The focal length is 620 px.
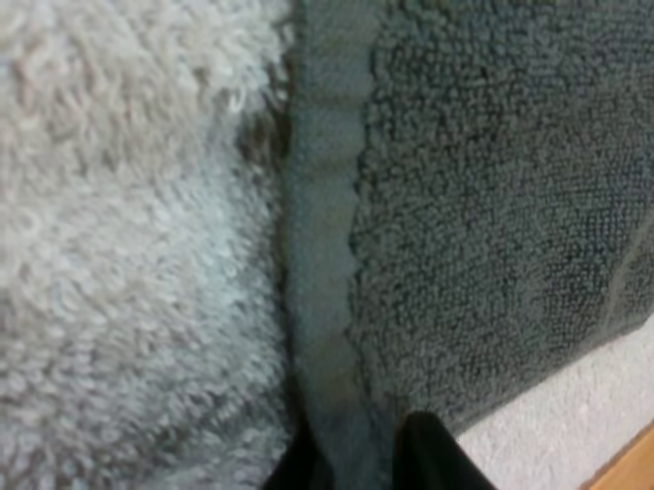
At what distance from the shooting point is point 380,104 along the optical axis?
0.285 feet

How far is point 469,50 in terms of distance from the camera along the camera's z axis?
9.3 centimetres

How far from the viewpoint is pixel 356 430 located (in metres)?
0.098

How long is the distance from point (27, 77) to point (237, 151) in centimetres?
2.6

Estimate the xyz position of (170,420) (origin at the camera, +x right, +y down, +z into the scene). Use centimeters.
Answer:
(-2.4, 2.3, 8.7)

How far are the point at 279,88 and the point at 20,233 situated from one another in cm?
3.4

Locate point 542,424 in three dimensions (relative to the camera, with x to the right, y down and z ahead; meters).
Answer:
(0.058, 0.049, 0.181)

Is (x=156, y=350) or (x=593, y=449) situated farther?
(x=593, y=449)

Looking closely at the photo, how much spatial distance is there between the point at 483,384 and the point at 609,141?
0.191 feet

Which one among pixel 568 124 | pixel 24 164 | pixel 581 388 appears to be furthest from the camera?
pixel 581 388

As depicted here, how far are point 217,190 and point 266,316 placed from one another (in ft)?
0.074

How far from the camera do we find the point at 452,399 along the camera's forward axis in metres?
0.129

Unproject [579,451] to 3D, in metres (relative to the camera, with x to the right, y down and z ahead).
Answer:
(0.081, 0.066, 0.213)

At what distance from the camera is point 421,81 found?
0.295ft

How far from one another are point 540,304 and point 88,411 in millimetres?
97

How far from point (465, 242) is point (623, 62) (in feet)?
0.168

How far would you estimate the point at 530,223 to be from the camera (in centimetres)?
12.3

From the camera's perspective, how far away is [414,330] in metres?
0.111

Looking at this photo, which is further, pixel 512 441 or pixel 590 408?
pixel 590 408

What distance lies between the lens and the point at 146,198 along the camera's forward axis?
73 millimetres

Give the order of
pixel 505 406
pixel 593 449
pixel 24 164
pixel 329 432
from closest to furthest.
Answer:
1. pixel 24 164
2. pixel 329 432
3. pixel 505 406
4. pixel 593 449

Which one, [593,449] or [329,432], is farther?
[593,449]

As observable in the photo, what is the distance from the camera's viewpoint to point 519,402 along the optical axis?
0.164m
